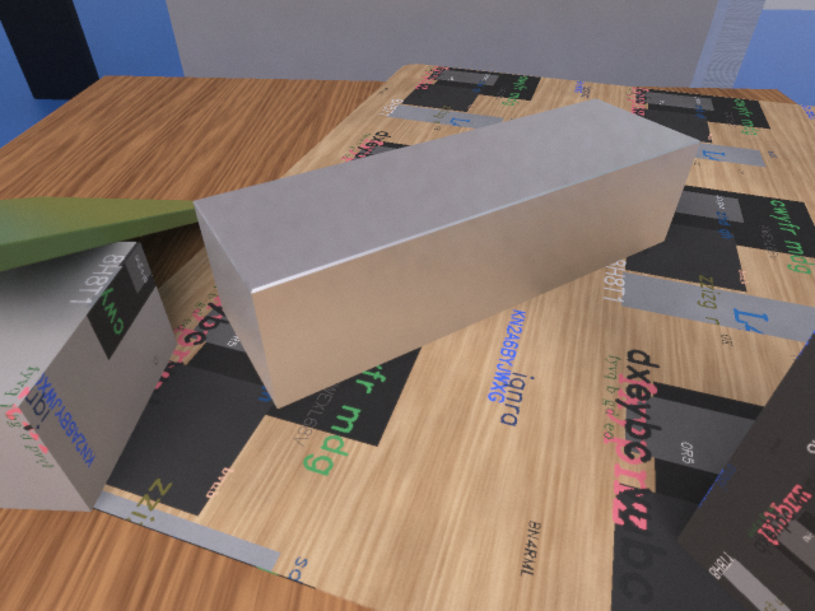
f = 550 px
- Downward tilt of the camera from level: 40°
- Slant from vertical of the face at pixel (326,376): 0°
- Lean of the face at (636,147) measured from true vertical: 90°
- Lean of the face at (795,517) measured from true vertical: 0°
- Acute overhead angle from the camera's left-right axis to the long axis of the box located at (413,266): 32°
